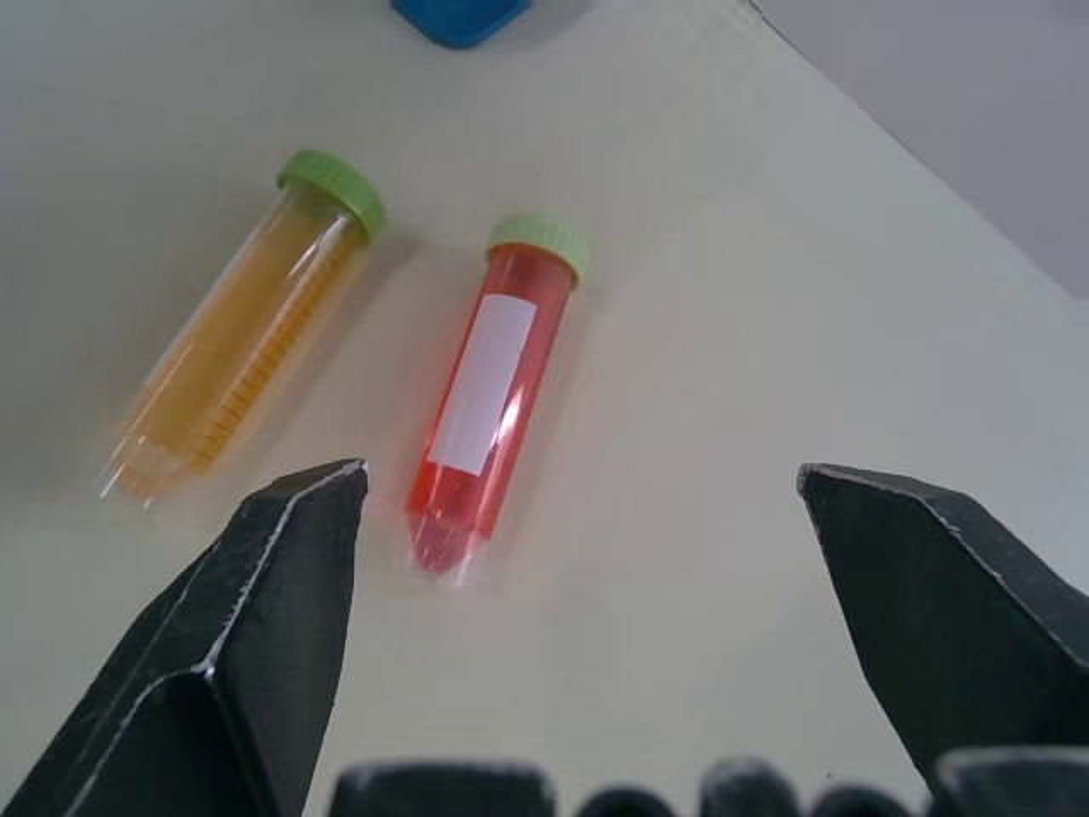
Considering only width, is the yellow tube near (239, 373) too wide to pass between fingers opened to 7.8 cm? No.
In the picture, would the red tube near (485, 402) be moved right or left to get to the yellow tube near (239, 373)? Left.
